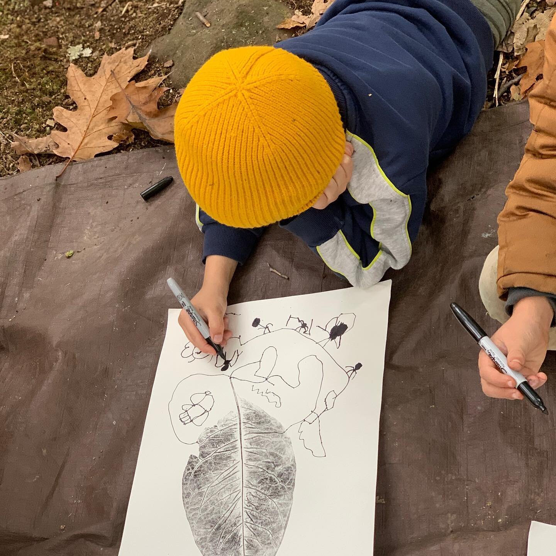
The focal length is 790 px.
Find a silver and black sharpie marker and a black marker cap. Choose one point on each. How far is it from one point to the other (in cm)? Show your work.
Silver and black sharpie marker: pixel (497, 357), depth ~ 79.4 cm
Black marker cap: pixel (467, 322), depth ~ 83.6 cm
Offset in the image plane ~ 3.8 cm
Depth offset = 83.6 - 79.4 = 4.2 cm
Distance = sqrt(offset in the image plane**2 + depth offset**2) = sqrt(3.8**2 + 4.2**2) = 5.7 cm
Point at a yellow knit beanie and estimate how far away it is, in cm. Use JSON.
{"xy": [257, 136], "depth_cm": 73.1}
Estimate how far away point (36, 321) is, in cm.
110.4
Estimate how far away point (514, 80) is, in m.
1.151
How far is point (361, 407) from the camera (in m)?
0.931
